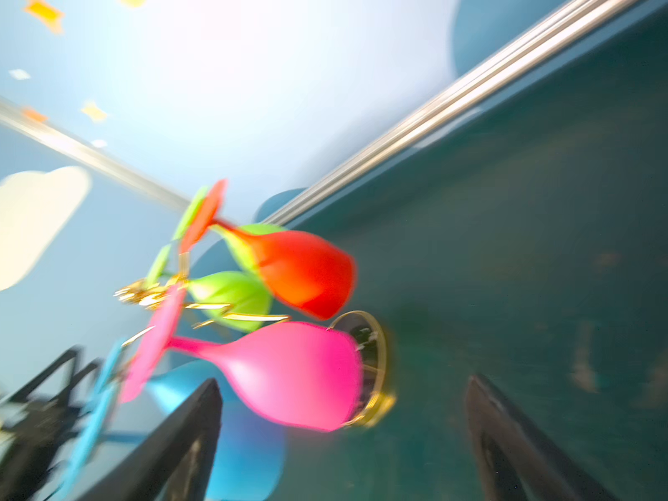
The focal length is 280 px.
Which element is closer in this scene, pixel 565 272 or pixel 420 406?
pixel 565 272

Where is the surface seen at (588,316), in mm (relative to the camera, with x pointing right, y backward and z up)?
(239, -266, -57)

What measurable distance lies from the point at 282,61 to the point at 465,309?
45.6 centimetres

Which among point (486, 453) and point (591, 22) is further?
point (591, 22)

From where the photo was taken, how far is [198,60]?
1.562ft

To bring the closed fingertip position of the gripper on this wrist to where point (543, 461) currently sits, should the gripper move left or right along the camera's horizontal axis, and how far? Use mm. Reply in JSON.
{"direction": "right", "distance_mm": 46}

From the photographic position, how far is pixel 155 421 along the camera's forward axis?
74.4cm

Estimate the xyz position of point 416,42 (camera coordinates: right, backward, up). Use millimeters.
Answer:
(124, -398, 290)

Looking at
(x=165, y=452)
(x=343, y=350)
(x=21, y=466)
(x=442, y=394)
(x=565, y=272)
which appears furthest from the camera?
(x=21, y=466)

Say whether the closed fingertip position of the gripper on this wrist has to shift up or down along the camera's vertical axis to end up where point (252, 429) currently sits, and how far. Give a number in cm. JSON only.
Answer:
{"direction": "down", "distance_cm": 12.4}

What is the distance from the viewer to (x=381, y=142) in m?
0.510

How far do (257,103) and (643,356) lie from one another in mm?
610

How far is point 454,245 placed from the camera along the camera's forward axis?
16.07 inches

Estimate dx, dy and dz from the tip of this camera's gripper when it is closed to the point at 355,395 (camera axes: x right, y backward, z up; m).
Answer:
(0.020, -0.164, -0.077)

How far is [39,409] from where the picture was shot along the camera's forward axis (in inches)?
14.89

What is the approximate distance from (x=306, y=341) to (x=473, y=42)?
443 mm

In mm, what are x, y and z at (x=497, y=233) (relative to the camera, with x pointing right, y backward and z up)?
(215, -366, 22)

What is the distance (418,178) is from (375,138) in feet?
0.384

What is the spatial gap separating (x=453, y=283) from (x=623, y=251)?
171mm

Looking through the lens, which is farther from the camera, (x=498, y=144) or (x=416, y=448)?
(x=498, y=144)

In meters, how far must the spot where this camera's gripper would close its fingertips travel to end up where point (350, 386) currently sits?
0.173

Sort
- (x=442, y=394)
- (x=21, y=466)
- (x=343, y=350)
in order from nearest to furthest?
1. (x=343, y=350)
2. (x=442, y=394)
3. (x=21, y=466)

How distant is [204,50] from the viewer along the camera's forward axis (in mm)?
461

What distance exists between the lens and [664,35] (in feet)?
0.966

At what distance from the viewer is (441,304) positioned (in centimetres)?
39.0

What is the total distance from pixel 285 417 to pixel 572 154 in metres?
0.410

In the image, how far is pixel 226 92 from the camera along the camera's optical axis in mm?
522
